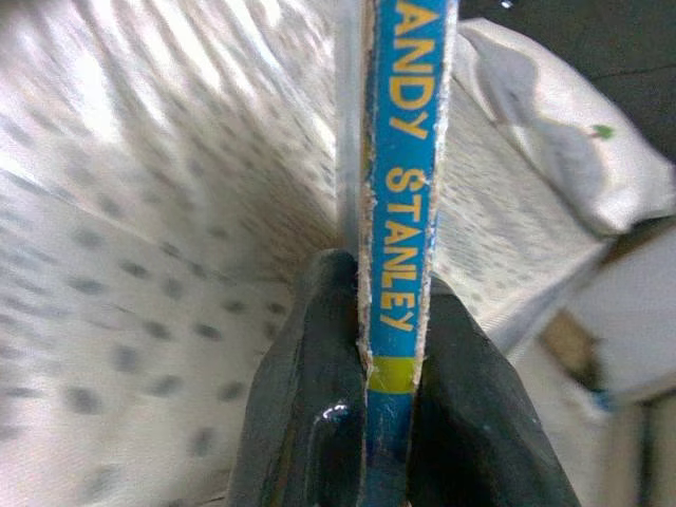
more distant of point (244, 228) / point (608, 106) ... Point (608, 106)
more remote of point (659, 150) and point (252, 158) ... Point (659, 150)
nearer the camera, point (115, 45) or point (552, 68) ... Point (115, 45)
point (184, 41) depth (from camera) ... 0.246 meters
Euclidean point (244, 228)–point (252, 158) ... 0.052 meters
